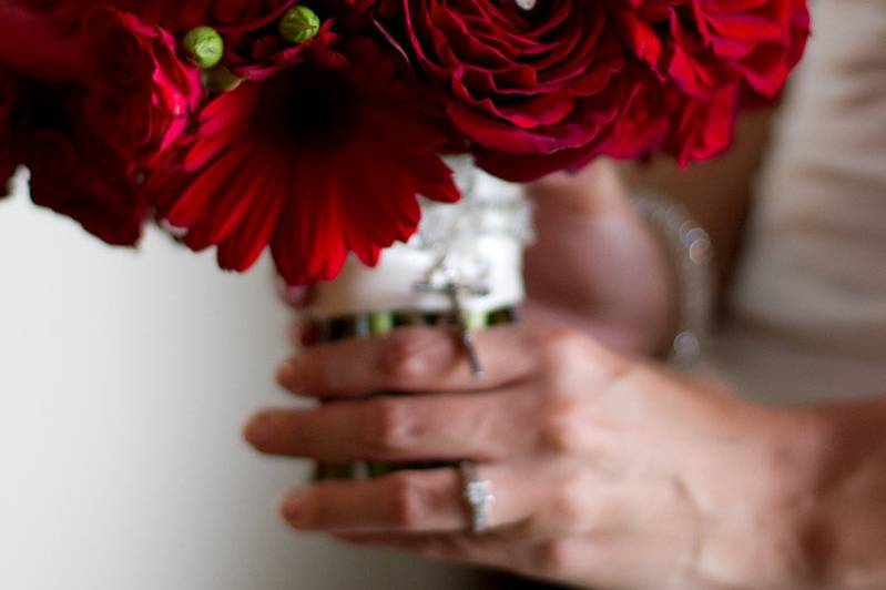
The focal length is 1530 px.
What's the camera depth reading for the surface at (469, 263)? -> ~43.6 centimetres
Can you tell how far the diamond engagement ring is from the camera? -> ~42.1 centimetres
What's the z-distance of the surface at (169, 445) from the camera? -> ~60.8 centimetres
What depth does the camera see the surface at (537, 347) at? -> ~43.9 centimetres
